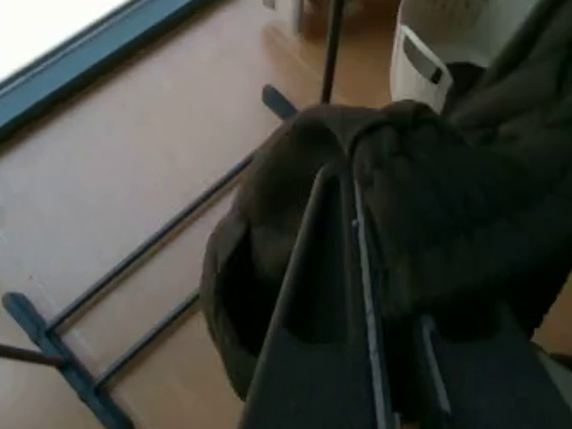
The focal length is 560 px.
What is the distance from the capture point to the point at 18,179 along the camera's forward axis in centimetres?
135.2

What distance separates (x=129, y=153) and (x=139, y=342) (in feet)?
1.467

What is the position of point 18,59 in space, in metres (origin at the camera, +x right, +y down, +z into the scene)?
(-0.648, -0.381, 1.409)

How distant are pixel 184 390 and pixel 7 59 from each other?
0.904 m

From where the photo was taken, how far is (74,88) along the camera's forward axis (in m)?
1.414

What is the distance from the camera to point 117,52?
56.07 inches

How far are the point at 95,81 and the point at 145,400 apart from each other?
778 millimetres

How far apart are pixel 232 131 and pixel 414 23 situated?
0.508m

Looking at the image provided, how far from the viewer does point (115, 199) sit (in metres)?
1.347

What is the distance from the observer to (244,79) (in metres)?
1.447

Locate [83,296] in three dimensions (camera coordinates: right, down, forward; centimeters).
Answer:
(-43.6, 17.5, 126.5)

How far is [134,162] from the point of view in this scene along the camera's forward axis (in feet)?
4.514

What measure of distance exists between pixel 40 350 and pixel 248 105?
2.394 ft

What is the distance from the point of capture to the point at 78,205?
4.391 ft

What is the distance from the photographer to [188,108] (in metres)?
1.421

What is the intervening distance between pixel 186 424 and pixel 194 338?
174 millimetres

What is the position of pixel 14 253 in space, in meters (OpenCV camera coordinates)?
(-0.598, 0.084, 1.299)

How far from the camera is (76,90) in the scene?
142.1cm
